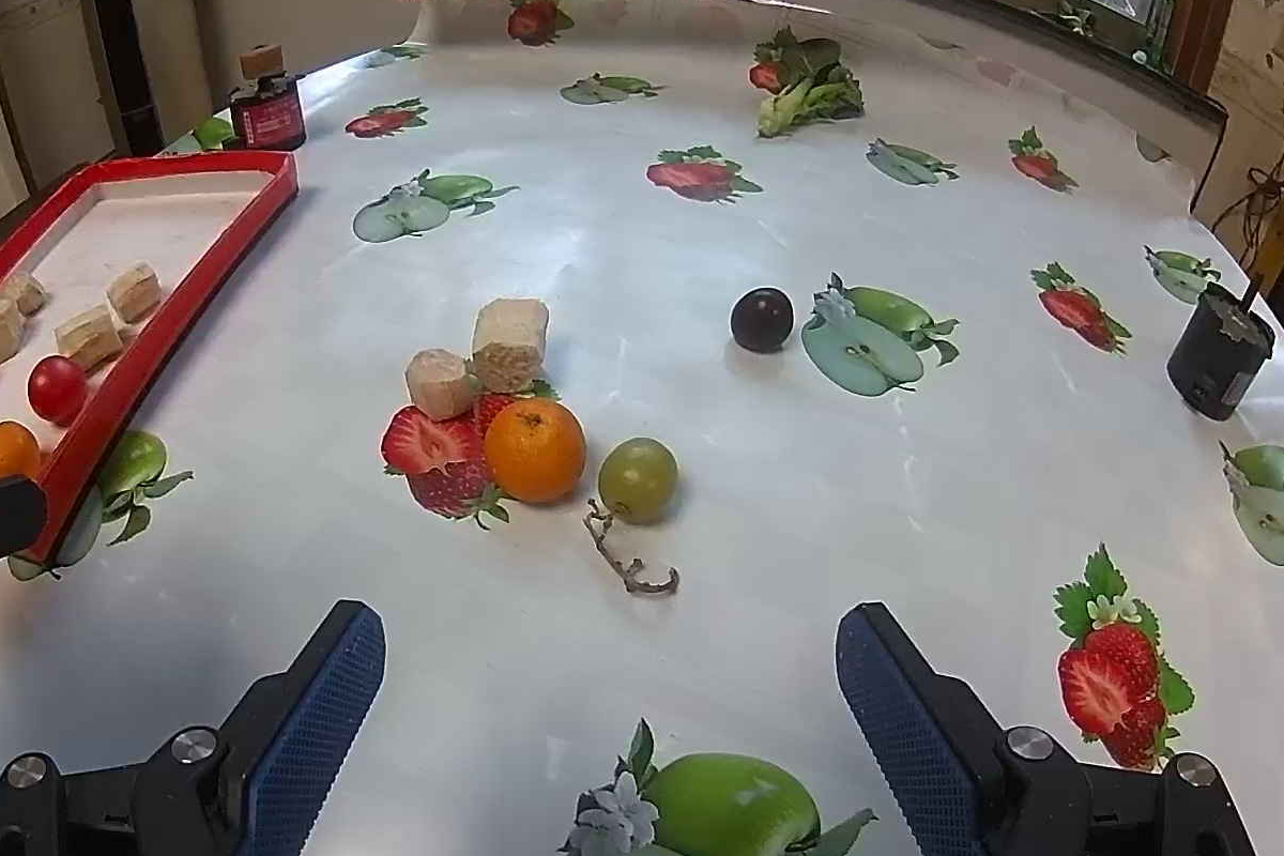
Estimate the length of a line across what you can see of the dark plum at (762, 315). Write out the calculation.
Physical size ≈ 2.9 cm
Opposite edges: (762, 287), (762, 354)
Apparent size = 354 - 287 = 67 px
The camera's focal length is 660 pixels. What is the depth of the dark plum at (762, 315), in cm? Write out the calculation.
Depth = focal length * physical size / apparent size = 660 * 2.9 / 67 = 28.6 cm
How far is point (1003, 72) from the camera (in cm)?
48.0
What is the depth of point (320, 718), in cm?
8.4
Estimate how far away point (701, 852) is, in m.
0.148
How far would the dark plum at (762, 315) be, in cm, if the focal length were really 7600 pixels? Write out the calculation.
Depth = focal length * physical size / apparent size = 7600 * 2.9 / 67 = 329.0 cm
